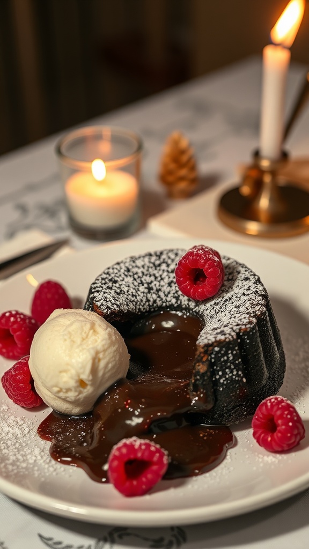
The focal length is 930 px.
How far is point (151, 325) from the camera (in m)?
0.43
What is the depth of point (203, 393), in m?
0.38
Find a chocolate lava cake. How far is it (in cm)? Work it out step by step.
Pixel: (221, 336)
Opposite edges: (115, 264), (279, 387)
Apparent span = √((279 − 115)² + (387 − 264)²) = 205 px
Real span ≈ 9.0 cm
Distance = focal length × real span / apparent span = 930 × 9.0 / 205 = 40.8 cm
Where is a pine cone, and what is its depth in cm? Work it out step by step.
Pixel: (178, 167)
Opposite edges: (176, 131), (180, 198)
Apparent span = √((180 − 176)² + (198 − 131)²) = 67 px
Real span ≈ 4.1 cm
Distance = focal length × real span / apparent span = 930 × 4.1 / 67 = 56.9 cm
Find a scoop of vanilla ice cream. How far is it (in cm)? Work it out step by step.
Pixel: (76, 360)
Opposite edges: (57, 410), (94, 312)
Apparent span = √((94 − 57)² + (410 − 312)²) = 105 px
Real span ≈ 4.4 cm
Distance = focal length × real span / apparent span = 930 × 4.4 / 105 = 39.0 cm
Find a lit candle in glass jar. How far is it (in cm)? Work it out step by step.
Pixel: (102, 197)
Opposite edges: (65, 194), (137, 198)
Apparent span = √((137 − 65)² + (198 − 194)²) = 72 px
Real span ≈ 4.1 cm
Distance = focal length × real span / apparent span = 930 × 4.1 / 72 = 53.0 cm
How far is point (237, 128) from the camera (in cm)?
66.1
